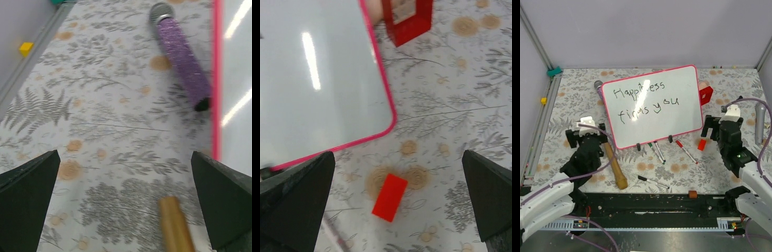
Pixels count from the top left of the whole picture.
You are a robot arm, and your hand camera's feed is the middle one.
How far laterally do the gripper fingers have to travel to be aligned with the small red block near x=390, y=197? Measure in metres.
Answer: Left by 0.010 metres.
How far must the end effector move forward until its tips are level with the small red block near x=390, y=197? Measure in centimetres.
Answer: About 2.5 centimetres.
